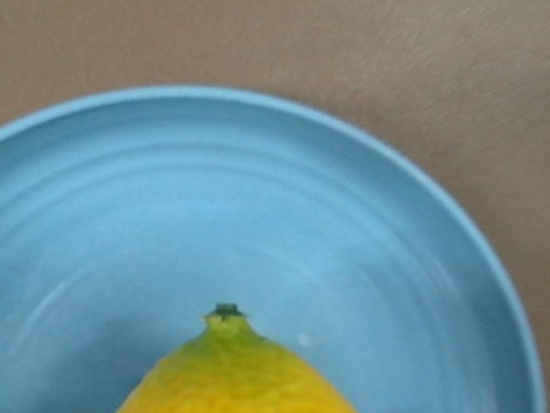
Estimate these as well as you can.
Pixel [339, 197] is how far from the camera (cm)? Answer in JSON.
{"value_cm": 17}
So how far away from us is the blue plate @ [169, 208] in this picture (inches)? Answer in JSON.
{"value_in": 7}
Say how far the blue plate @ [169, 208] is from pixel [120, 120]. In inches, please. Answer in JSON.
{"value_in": 1}
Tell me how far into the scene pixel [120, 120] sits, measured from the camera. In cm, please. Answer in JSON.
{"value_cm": 16}
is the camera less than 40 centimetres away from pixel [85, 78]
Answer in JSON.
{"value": true}
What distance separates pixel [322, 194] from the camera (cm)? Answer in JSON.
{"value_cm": 17}
